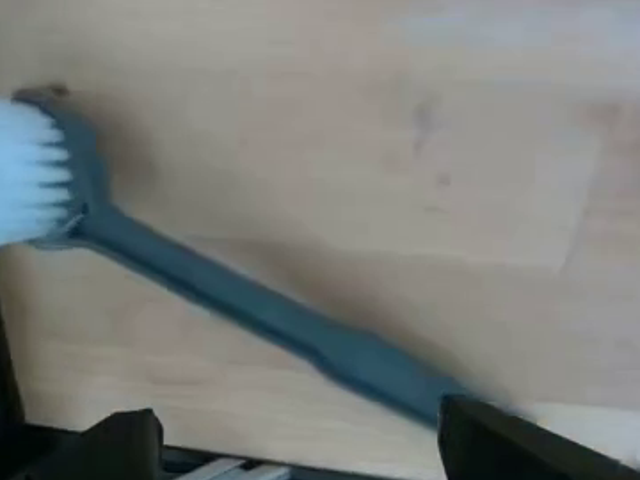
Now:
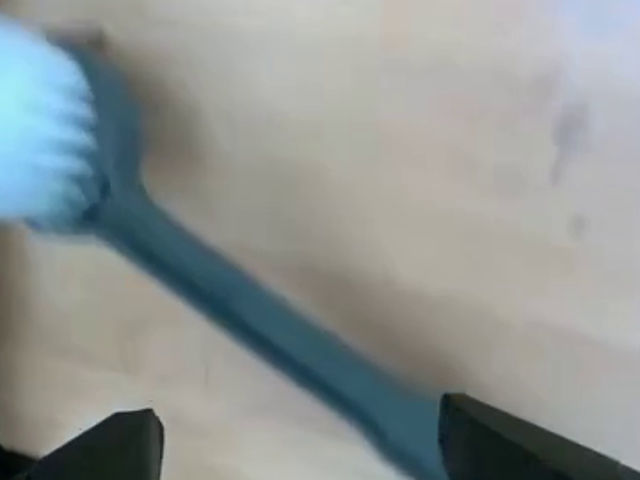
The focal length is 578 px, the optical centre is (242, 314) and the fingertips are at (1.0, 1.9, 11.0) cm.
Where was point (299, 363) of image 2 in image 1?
[257, 319]
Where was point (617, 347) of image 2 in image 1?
[483, 266]
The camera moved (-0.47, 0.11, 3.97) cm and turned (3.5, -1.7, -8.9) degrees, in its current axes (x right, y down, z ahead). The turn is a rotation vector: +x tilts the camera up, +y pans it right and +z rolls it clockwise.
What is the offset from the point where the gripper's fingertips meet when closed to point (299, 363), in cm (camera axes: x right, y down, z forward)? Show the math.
Same point in image 1: (257, 319)
Lens distortion: small
With the camera's turn undone = (257, 319) rotated by (-3.5, 1.7, 8.9) degrees = (270, 358)
Parallax in x = 270 - 299 = -29 px
Pixels from centre = 270 - 242 = 28 px
Depth = (focal length · move right - pixels from centre · move ahead) / parallax = (578 · (-0.47) - 28 · 3.97) / (-29) = (-271.66 - 111.16) / (-29) = -382.82 / (-29) = 13.2 cm
Right of the camera = (x - centre x) · depth / focal length = (299 - 242) · 13.2 / 578 = 1.3 cm
Down from the camera = (y - centre y) · depth / focal length = (363 - 314) · 13.2 / 578 = 1.1 cm
From the fingertips = (right, down, depth) - fingertips = (1.3, 1.1, 13.2) - (1.0, 1.9, 11.0) = (0.3, -0.8, 2.2) cm
Between the fingers? no
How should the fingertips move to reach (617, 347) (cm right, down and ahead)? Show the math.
Same point in image 1: (483, 266)
Lens distortion: small
With the camera's turn undone = (483, 266) rotated by (-3.5, 1.7, 8.9) degrees = (505, 340)
Parallax in x = 505 - 617 = -112 px
Pixels from centre = 505 - 242 = 263 px
Depth = (focal length · move right - pixels from centre · move ahead) / parallax = (578 · (-0.47) - 263 · 3.97) / (-112) = (-271.66 - 1044.11) / (-112) = -1315.77 / (-112) = 11.7 cm
Right of the camera = (x - centre x) · depth / focal length = (617 - 242) · 11.7 / 578 = 7.6 cm
Down from the camera = (y - centre y) · depth / focal length = (347 - 314) · 11.7 / 578 = 0.7 cm
From the fingertips = (right, down, depth) - fingertips = (7.6, 0.7, 11.7) - (1.0, 1.9, 11.0) = (6.6, -1.2, 0.7) cm
Between the fingers? no
